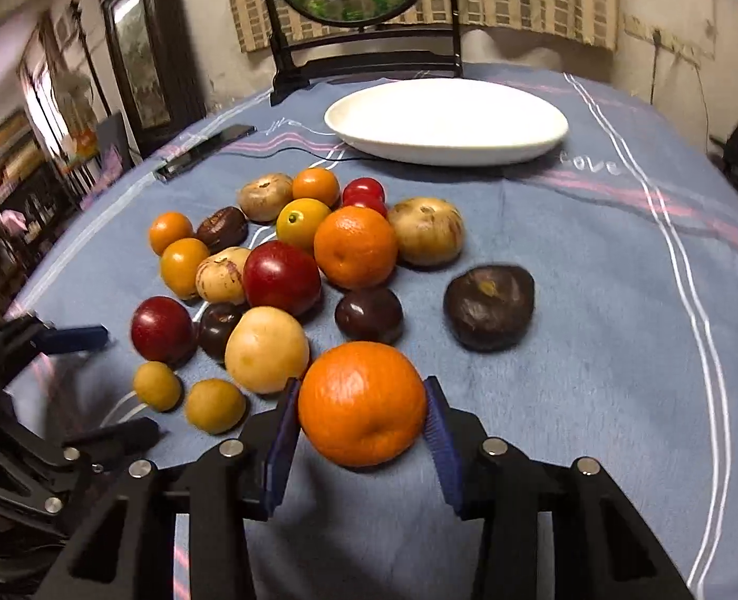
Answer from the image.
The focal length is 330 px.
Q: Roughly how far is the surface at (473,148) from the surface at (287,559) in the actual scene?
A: ~26 cm
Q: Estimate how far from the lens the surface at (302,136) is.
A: Depth: 34 cm.
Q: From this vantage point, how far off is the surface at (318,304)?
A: Somewhere near 18 cm.
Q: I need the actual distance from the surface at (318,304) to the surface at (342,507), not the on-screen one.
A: They're about 11 cm apart.
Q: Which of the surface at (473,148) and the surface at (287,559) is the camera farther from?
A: I'd go with the surface at (473,148).
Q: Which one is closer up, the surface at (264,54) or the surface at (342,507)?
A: The surface at (342,507), it seems.
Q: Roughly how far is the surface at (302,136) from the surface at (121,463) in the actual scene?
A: Around 36 cm.
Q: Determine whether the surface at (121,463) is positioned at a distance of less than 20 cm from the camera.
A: Yes
